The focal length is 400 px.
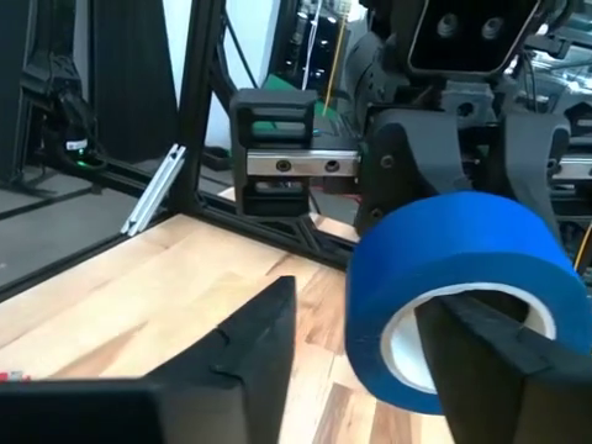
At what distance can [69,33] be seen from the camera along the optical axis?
26.65 inches

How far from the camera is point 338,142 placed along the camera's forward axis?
15.6 cm

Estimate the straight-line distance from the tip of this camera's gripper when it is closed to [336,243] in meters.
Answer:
0.561

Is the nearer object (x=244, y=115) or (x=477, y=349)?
(x=477, y=349)

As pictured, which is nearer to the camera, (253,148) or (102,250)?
(253,148)

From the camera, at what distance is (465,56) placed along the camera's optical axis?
153 mm

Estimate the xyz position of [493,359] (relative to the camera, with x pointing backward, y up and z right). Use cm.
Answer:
(-6.5, -2.3, 3.3)

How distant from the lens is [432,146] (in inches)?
5.56

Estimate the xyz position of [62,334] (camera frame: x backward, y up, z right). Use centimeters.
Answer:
(-38.0, -10.3, -21.3)

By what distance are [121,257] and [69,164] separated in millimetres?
296

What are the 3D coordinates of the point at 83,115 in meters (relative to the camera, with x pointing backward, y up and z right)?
(-0.715, 0.184, -0.366)

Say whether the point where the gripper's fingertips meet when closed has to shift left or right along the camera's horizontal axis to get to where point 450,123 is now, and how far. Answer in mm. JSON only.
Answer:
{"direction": "right", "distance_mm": 39}

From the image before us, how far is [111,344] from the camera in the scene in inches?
15.01

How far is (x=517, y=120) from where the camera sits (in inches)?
5.85

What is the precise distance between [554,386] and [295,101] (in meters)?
0.123

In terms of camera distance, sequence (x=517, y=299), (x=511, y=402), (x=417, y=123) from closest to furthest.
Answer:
1. (x=511, y=402)
2. (x=517, y=299)
3. (x=417, y=123)

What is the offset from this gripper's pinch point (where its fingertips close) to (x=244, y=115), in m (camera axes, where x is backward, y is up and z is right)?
(-0.039, 0.058, -0.036)

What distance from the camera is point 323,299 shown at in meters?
0.538

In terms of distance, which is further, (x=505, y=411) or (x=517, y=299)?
(x=517, y=299)

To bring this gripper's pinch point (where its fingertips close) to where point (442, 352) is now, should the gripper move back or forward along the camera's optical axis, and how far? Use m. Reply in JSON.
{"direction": "back", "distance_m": 0.023}

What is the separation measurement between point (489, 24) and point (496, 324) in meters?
0.123

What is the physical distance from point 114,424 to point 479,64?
0.554 ft

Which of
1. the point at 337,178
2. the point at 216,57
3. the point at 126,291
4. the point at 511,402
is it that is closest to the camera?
the point at 511,402

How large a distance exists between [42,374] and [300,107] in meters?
0.324

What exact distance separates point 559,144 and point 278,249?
50.7 centimetres

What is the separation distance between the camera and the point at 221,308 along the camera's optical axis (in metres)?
0.470

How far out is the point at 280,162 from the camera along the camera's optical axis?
0.155m
